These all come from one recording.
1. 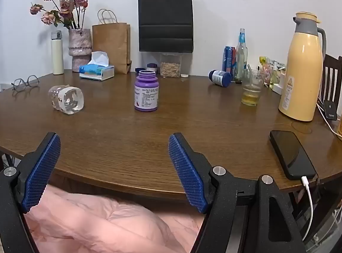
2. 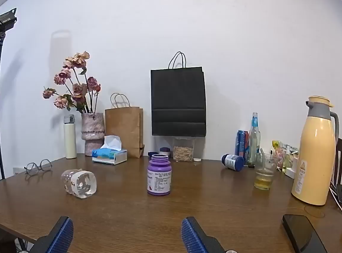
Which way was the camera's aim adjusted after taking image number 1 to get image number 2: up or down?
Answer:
Up
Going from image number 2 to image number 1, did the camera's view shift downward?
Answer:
Yes
